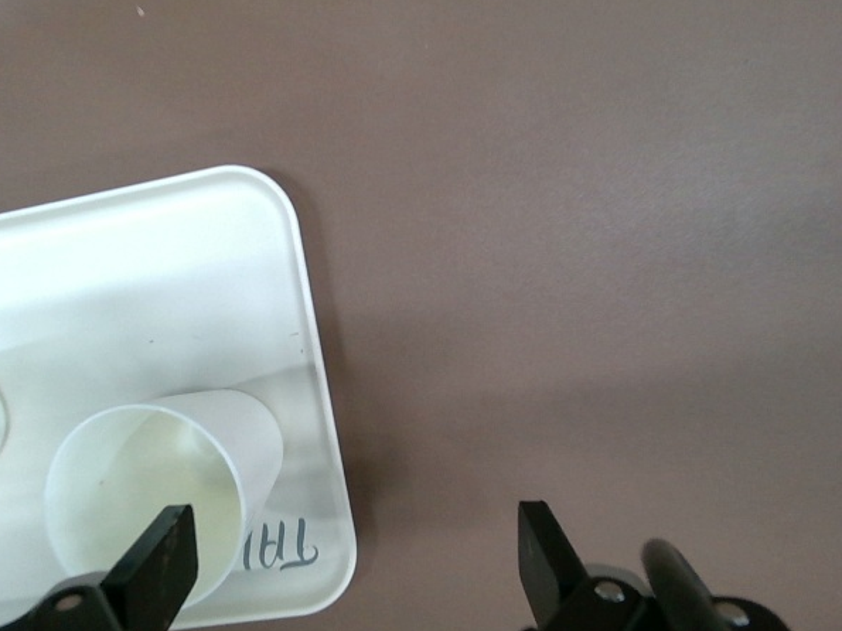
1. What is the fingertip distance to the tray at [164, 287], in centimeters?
About 17.0 centimeters.
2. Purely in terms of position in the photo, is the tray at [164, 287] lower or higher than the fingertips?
Higher.
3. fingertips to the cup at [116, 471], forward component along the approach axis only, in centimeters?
About 8.1 centimeters.
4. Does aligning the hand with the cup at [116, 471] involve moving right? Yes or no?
No.
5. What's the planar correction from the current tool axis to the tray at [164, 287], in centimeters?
10.3 centimeters to the left and 5.8 centimeters up.
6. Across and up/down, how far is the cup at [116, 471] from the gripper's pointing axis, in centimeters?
11.3 centimeters to the left and 2.2 centimeters down.
